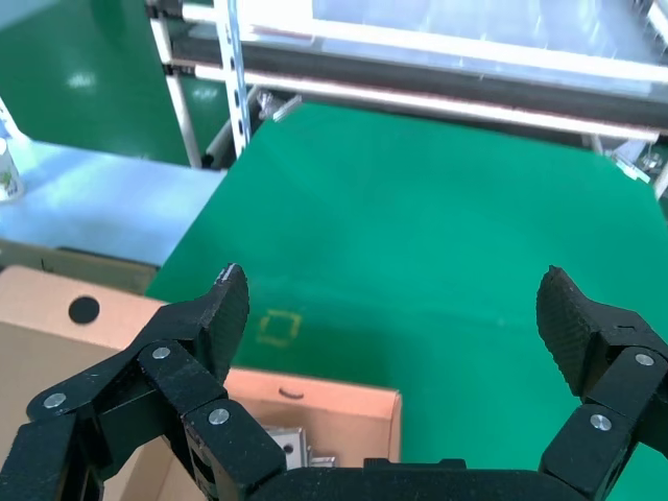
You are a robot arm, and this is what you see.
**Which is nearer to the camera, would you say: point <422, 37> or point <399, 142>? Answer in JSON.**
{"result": "point <399, 142>"}

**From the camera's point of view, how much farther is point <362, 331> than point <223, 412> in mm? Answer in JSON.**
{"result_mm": 350}

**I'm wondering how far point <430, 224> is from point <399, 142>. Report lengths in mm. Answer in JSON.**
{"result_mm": 173}

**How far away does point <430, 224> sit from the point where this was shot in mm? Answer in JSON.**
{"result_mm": 546}

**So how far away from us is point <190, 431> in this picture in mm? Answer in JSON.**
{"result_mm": 89}

